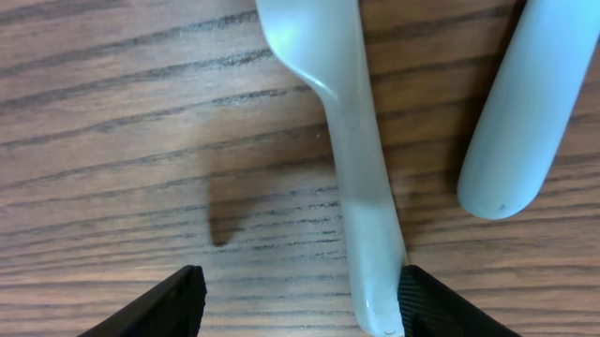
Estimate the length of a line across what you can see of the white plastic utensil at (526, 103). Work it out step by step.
Physical size ≈ 2.0 cm
Edges: (491, 90), (568, 119)
Size in pixels = √((568 − 491)² + (119 − 90)²) = 82 px
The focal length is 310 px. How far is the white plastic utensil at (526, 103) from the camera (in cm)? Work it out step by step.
Distance = focal length × physical size / size in pixels = 310 × 2.0 / 82 = 7.6 cm
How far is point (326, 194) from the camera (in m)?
0.09
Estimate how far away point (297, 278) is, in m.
0.11
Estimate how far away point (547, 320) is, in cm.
11.5
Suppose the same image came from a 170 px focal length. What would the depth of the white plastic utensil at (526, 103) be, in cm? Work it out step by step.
Distance = focal length × physical size / size in pixels = 170 × 2.0 / 82 = 4.1 cm
